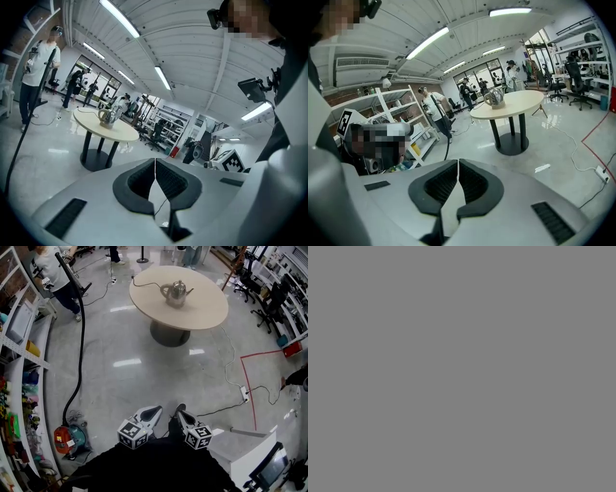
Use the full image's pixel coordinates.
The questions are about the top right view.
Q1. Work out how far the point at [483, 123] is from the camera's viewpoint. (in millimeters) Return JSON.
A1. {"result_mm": 2453}

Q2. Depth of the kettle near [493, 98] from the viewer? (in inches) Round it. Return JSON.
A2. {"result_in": 31}

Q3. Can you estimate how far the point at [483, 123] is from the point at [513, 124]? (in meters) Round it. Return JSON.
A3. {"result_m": 1.19}

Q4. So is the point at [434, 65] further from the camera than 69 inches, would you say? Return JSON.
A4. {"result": true}

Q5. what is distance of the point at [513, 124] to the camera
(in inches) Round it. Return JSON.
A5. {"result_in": 51}

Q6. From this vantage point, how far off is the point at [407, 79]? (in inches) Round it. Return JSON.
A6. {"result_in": 92}

